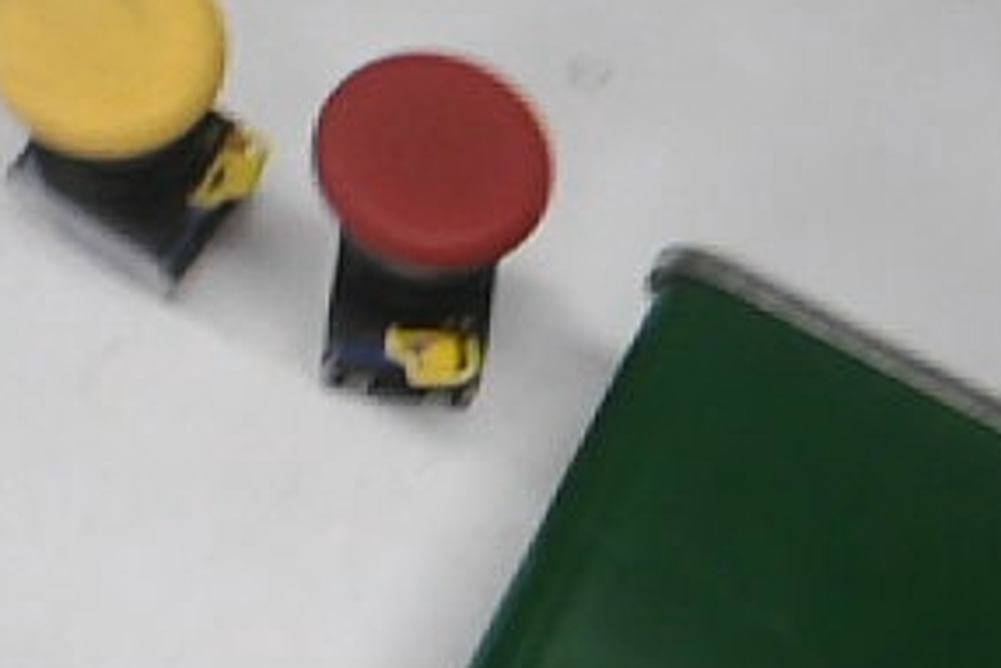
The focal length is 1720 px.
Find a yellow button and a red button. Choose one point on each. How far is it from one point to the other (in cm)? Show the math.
Yellow button: at (103, 43), depth: about 27.1 cm
Red button: at (432, 148), depth: about 27.3 cm
Difference in the image plane: about 5.3 cm
Depth difference = 27.3 - 27.1 = 0.2 cm
Total distance = sqrt(difference in the image plane^2 + depth difference^2) = sqrt(5.3^2 + 0.2^2) = 5.3 cm
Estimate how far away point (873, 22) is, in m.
0.380
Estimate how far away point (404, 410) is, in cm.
34.1
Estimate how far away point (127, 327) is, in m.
0.335
